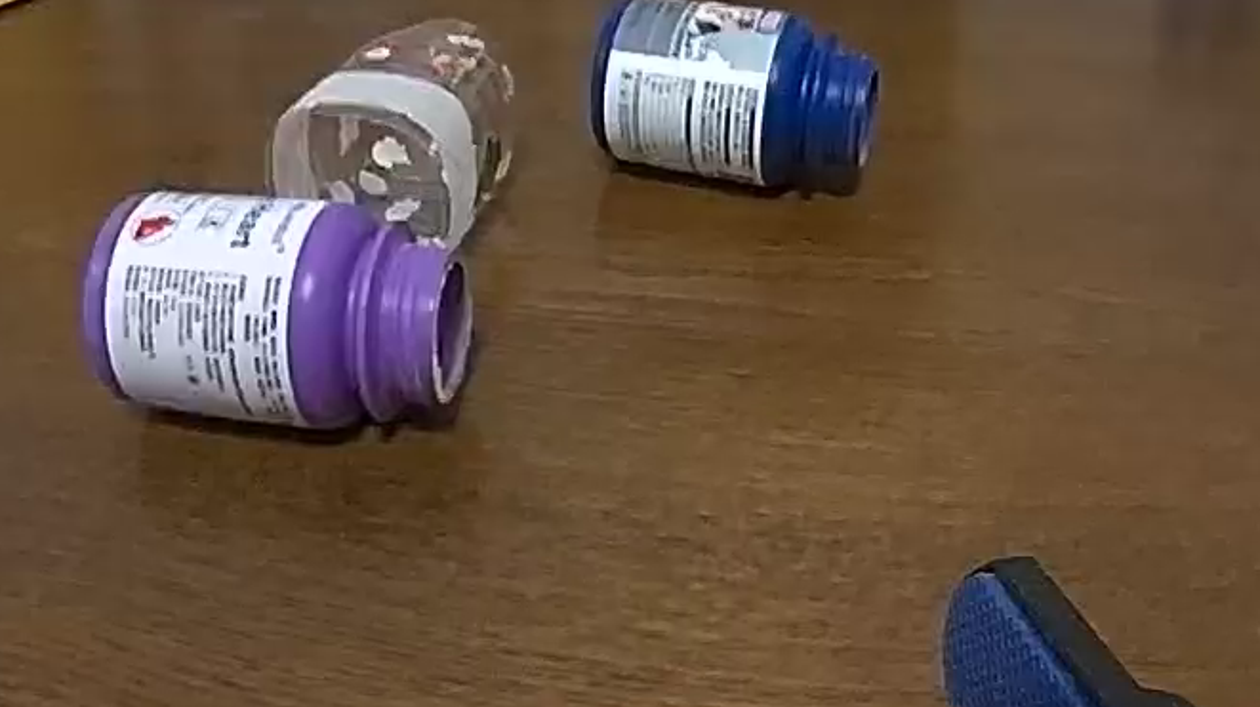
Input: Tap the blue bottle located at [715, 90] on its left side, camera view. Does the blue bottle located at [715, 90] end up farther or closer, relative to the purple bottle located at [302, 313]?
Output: farther
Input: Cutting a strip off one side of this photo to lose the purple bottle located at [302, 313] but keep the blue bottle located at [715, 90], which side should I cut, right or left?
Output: left
